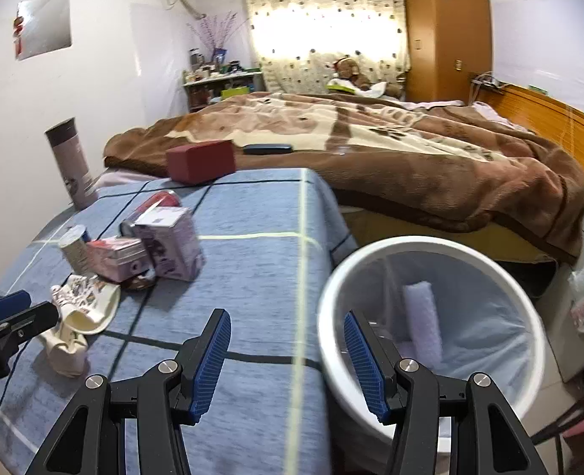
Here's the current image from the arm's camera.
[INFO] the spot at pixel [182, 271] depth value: 25 cm.
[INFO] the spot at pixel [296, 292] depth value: 24 cm.
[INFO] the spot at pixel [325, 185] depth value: 52 cm.
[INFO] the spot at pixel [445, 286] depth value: 29 cm.
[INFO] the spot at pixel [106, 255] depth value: 23 cm.
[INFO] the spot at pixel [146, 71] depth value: 149 cm.
